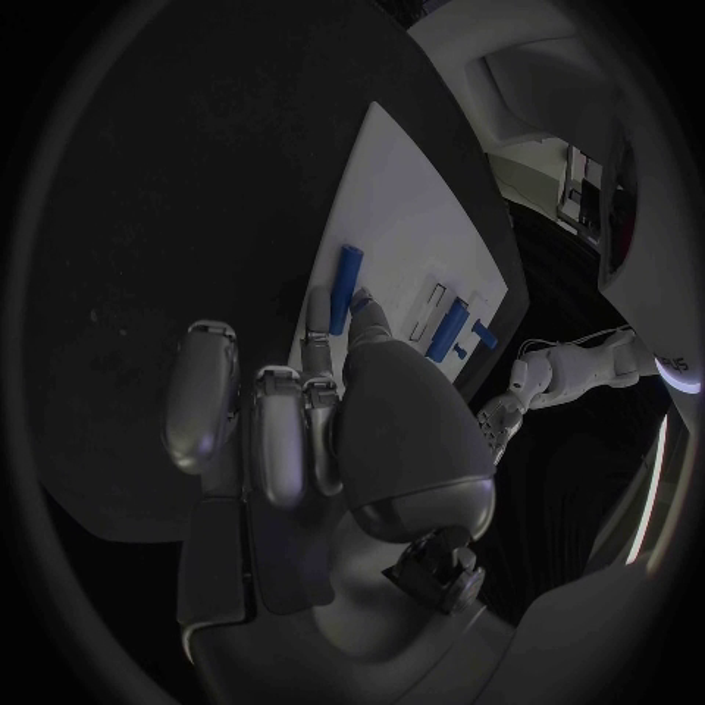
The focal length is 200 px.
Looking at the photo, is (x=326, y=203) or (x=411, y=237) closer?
(x=326, y=203)

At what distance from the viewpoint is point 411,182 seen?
0.418 feet

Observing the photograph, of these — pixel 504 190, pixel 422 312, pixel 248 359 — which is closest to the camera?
pixel 248 359

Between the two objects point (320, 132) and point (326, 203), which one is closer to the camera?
point (320, 132)

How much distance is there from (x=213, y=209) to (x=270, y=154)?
38 mm

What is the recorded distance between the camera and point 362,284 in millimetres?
156

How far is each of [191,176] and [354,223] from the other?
0.335 feet

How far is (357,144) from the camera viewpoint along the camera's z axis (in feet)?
0.318

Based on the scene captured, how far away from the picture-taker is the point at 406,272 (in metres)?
0.171

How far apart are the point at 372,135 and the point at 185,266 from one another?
0.424 feet

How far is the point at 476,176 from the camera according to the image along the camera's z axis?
0.153 m

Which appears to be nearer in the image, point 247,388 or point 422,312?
point 247,388

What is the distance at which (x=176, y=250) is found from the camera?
0.080 m

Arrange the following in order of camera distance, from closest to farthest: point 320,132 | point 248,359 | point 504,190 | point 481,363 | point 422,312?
point 320,132, point 248,359, point 422,312, point 481,363, point 504,190

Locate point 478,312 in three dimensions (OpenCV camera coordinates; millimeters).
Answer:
(210, -51, 276)

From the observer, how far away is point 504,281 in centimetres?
29.9

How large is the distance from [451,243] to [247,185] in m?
0.190

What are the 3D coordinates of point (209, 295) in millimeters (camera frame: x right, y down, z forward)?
(-84, -27, 102)

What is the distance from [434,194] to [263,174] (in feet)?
0.447

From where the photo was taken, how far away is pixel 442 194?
14.6 centimetres

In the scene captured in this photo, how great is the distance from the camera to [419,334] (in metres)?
0.209

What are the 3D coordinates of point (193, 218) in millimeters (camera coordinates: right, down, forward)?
(-82, -57, 77)
